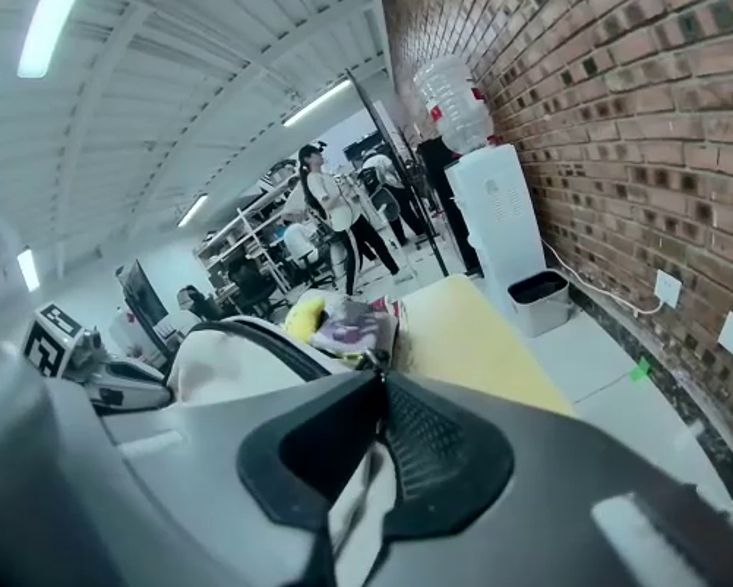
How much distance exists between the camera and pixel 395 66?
6.506ft

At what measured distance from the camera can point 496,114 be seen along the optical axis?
0.78 metres

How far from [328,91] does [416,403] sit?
3.64 m

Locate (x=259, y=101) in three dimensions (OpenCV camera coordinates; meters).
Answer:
(-1.580, -2.642, 2.270)

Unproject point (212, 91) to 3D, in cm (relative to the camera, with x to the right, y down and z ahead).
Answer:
(-186.0, -225.4, 164.0)

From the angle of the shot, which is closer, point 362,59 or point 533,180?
point 533,180

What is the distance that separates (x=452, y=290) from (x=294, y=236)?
3.08 meters

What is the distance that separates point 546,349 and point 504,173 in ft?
2.65

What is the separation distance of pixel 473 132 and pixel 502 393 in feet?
3.32

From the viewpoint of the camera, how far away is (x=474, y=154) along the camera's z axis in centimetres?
76.2

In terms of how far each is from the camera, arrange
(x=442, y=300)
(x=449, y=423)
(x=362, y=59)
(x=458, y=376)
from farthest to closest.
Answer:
1. (x=362, y=59)
2. (x=442, y=300)
3. (x=458, y=376)
4. (x=449, y=423)

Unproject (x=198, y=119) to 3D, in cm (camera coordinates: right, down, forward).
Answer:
(-220.9, -211.4, 190.8)

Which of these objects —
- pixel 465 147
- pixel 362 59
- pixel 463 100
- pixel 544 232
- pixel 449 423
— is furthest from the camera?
pixel 362 59

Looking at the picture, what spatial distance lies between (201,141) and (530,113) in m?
3.83

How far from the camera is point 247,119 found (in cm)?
252.2

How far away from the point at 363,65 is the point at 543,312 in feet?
13.82

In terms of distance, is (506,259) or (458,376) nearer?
(458,376)

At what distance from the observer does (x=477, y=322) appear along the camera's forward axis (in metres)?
0.21

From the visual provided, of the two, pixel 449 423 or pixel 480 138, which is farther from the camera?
pixel 480 138

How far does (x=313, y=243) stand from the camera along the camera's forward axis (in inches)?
121.37

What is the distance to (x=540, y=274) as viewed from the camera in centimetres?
88.5

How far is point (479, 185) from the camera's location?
0.77 metres

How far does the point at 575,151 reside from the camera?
453mm
